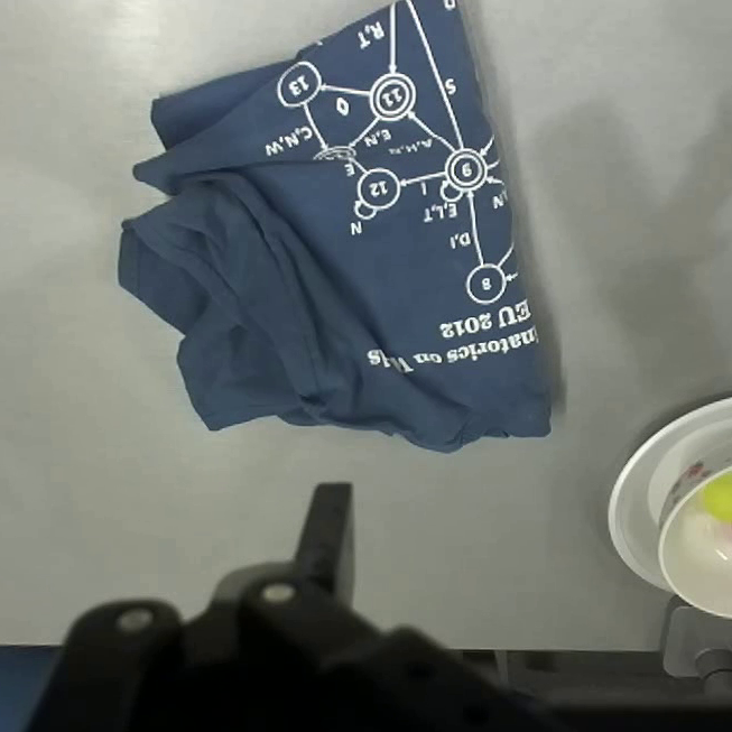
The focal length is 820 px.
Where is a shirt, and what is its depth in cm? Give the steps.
Position in the image: (409, 258)
Edges: (137, 299), (512, 208)
Span in pixels = √((512 − 137)² + (299 − 208)²) = 386 px
True span ≈ 27.9 cm
Depth = focal length × true span / span in pixels = 820 × 27.9 / 386 = 59.3 cm
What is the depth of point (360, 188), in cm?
54.6
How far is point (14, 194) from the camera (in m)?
0.581
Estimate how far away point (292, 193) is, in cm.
54.7
